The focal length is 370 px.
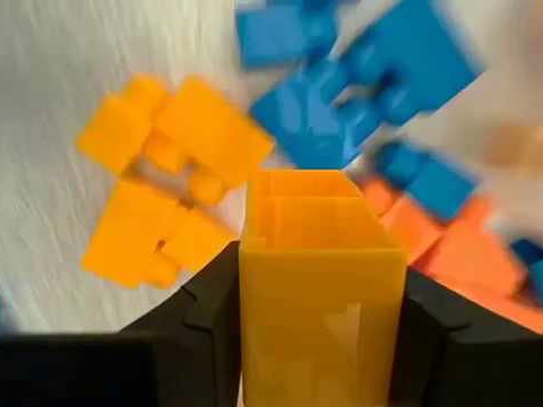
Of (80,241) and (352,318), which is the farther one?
(80,241)

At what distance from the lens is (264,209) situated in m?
0.098

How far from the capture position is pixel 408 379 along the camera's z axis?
0.237 ft

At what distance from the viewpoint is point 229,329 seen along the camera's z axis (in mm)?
71

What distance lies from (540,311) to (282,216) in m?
0.246

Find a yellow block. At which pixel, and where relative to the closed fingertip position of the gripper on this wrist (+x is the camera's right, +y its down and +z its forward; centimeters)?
[321, 287], offset (0.1, -0.3, -4.0)

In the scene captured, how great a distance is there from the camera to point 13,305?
0.857 ft

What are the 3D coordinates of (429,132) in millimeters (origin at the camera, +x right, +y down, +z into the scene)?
(106, -48, 249)

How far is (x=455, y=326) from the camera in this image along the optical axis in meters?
0.061

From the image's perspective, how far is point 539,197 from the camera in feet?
0.868

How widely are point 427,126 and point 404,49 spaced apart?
0.199ft

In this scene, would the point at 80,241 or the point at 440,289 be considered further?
the point at 80,241

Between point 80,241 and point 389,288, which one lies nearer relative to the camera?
point 389,288

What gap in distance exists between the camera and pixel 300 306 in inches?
2.76

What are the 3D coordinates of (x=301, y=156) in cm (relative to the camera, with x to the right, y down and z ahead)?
(1.8, -2.8, 21.7)

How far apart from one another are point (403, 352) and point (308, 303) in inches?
0.90

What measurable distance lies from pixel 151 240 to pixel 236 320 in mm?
160

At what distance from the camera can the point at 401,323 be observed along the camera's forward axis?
7.4 centimetres
